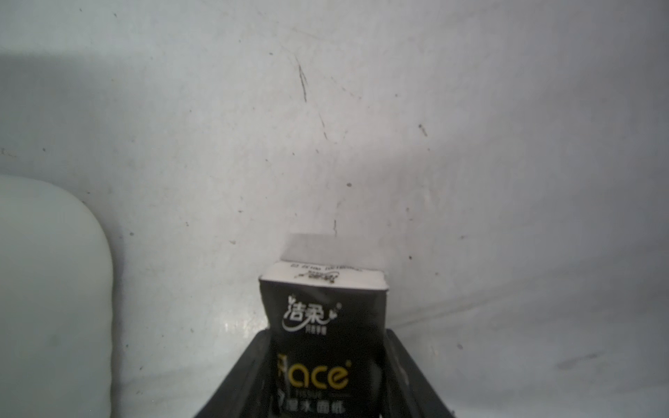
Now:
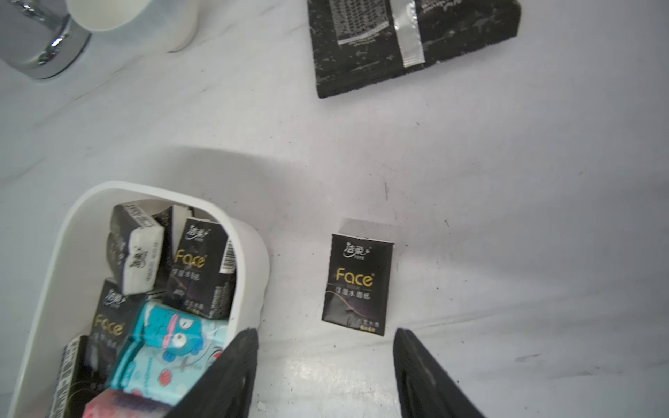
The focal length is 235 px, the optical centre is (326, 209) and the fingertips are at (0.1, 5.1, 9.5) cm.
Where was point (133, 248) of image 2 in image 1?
out of view
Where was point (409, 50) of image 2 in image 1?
out of view
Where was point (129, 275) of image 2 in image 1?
out of view
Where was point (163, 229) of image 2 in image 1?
out of view
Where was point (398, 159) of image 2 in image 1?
[318, 10]
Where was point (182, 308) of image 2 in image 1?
out of view
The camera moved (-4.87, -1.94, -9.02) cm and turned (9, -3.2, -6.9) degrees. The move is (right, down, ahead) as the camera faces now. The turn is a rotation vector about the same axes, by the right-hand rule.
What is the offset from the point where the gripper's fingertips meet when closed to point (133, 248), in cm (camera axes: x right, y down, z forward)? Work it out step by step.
Match in image 1: out of view, so can't triangulate
Estimated depth ≈ 16.3 cm
Right of the camera ≈ -13.5 cm
Down from the camera ≈ 2.6 cm
Offset = (right, down, depth) − fingertips = (-13.5, 2.6, 16.3) − (0.1, 5.1, 9.5) = (-13.6, -2.5, 6.8) cm
Between the fingers? no
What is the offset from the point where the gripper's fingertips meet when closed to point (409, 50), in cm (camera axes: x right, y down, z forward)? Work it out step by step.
Match in image 1: out of view, so can't triangulate
Estimated depth ≈ 19.3 cm
Right of the camera ≈ 6.9 cm
Down from the camera ≈ -12.2 cm
Offset = (right, down, depth) − fingertips = (6.9, -12.2, 19.3) − (0.1, 5.1, 9.5) = (6.8, -17.3, 9.8) cm
Between the fingers? no
